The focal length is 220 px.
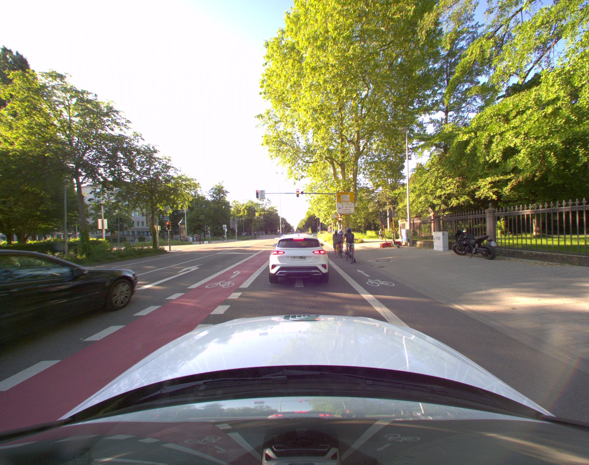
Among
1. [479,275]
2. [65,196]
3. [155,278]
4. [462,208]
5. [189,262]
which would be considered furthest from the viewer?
[462,208]

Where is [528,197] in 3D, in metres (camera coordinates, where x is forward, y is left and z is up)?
(21.54, -22.50, 3.22)

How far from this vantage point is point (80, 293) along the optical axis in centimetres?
384

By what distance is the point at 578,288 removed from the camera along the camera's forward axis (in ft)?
15.7

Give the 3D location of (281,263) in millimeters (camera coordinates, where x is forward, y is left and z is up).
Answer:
(6223, 479, -900)

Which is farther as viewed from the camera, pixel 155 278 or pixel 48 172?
pixel 48 172

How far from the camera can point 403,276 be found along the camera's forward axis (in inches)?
291

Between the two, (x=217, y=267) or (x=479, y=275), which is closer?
(x=479, y=275)

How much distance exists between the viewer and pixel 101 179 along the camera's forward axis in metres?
13.8

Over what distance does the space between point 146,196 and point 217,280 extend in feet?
52.1

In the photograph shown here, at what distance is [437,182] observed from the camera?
612 inches

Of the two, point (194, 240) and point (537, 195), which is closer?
point (537, 195)

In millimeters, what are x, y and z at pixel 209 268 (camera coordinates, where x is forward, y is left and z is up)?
(9762, 3934, -1630)

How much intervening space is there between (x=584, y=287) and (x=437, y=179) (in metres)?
12.3

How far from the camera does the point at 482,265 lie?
25.4 ft

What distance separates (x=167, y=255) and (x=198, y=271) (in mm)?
10765

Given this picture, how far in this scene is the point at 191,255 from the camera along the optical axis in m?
16.4

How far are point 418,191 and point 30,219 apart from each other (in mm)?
28652

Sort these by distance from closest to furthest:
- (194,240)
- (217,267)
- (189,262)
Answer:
(217,267) < (189,262) < (194,240)

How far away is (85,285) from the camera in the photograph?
3.84 m

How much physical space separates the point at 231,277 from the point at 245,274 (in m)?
0.68

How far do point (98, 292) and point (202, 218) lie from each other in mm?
62766

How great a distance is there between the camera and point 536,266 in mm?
6788
